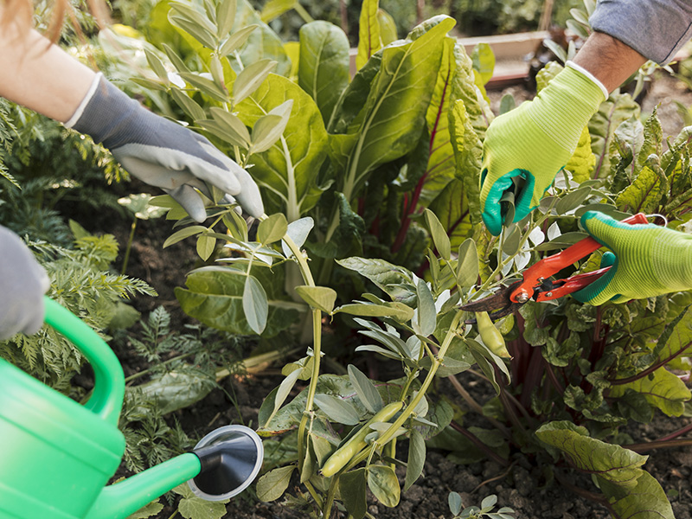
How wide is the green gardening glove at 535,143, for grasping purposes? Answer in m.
A gripper closing on the green gardening glove at 535,143 needs an opening of about 0.091 m.

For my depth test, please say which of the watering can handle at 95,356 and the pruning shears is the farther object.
In terms of distance to the camera, between the watering can handle at 95,356 and the pruning shears the larger belongs to the pruning shears.

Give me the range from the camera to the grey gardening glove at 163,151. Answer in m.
The scene depth at the grey gardening glove at 163,151 is 0.908 m.

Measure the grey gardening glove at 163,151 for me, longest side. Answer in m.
The object referred to as the grey gardening glove at 163,151 is roughly 0.213 m long.

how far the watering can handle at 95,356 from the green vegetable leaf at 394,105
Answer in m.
The direct distance between the watering can handle at 95,356 and the green vegetable leaf at 394,105 works out to 0.631 m.

